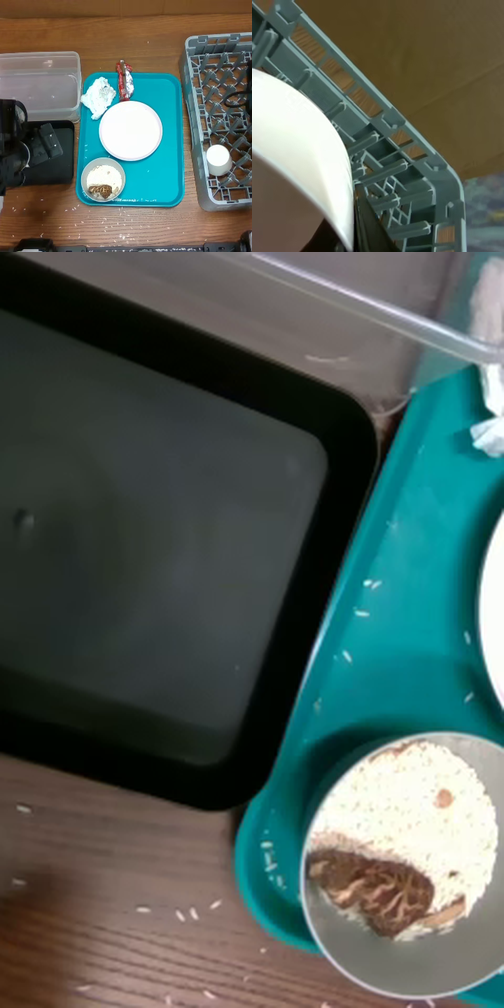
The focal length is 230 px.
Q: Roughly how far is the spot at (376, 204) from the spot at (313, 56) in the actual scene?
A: 19 centimetres
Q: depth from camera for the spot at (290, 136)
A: 8 centimetres
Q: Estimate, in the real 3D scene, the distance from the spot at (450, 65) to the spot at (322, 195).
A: 40 centimetres
